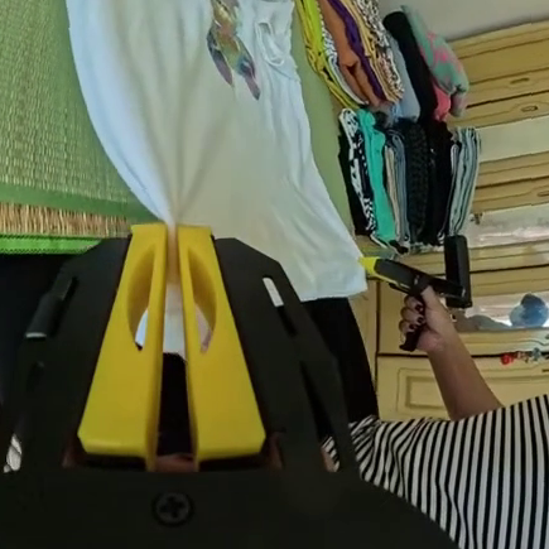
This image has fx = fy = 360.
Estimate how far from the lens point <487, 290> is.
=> Roughly 157.5 cm from the viewpoint.
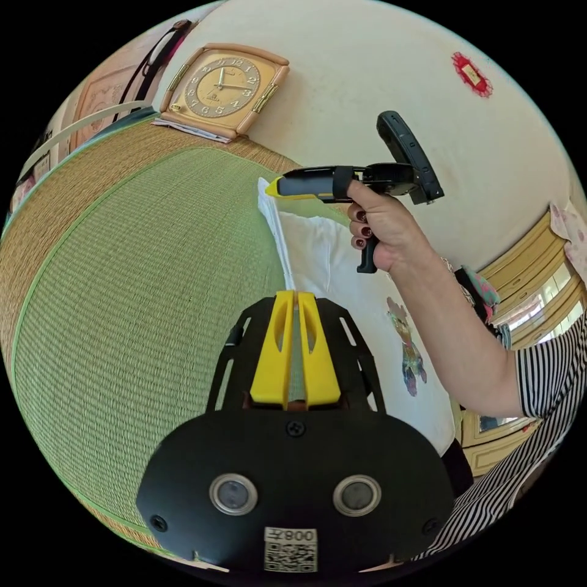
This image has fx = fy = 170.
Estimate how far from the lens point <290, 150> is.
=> Roughly 55.5 cm from the viewpoint.
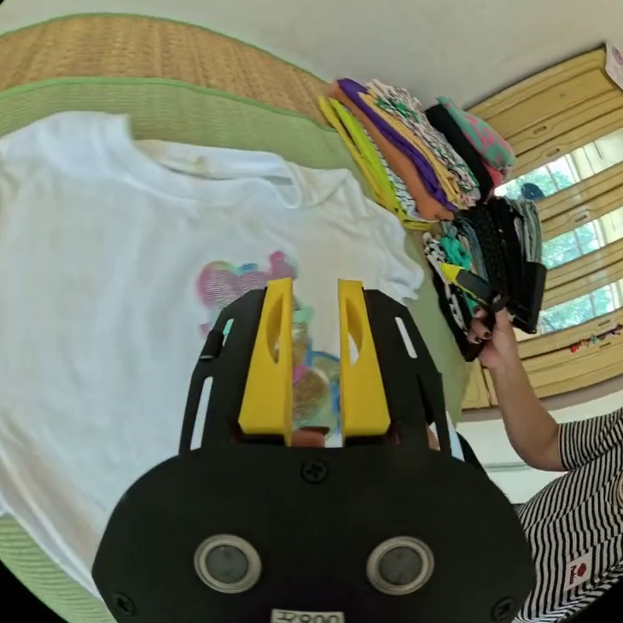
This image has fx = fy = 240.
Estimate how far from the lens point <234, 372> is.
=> Roughly 7.7 cm from the viewpoint.
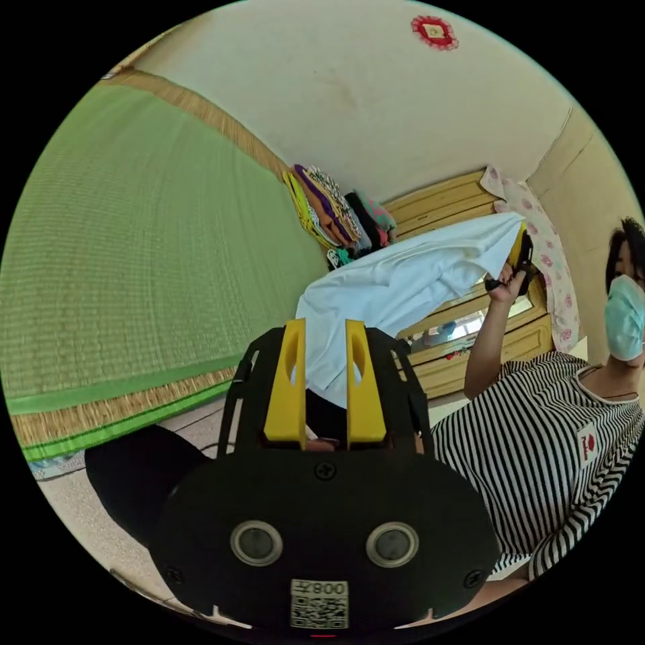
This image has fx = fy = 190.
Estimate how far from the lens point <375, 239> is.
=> Roughly 115.4 cm from the viewpoint.
